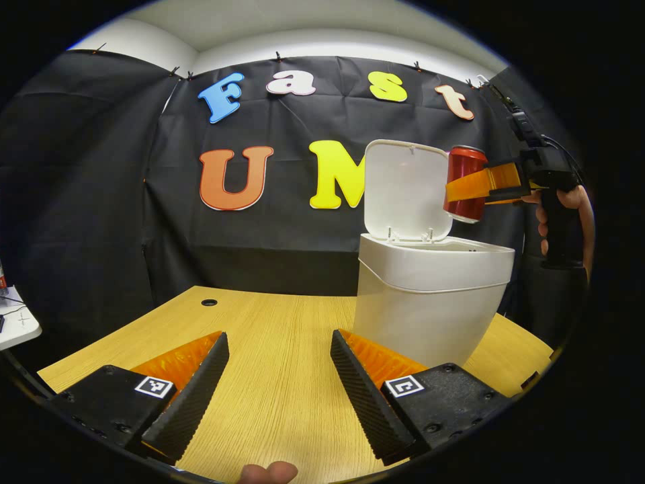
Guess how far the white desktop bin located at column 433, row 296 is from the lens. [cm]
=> The camera is 19.9 centimeters from the white desktop bin located at column 433, row 296.
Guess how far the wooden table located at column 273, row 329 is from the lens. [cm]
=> The camera is 46.4 centimeters from the wooden table located at column 273, row 329.
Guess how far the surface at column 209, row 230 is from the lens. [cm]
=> The camera is 71.0 centimeters from the surface at column 209, row 230.
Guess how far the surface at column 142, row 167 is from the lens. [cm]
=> The camera is 58.1 centimeters from the surface at column 142, row 167.
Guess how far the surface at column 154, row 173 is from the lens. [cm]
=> The camera is 61.9 centimeters from the surface at column 154, row 173.
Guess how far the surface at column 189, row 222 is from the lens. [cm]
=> The camera is 69.4 centimeters from the surface at column 189, row 222.
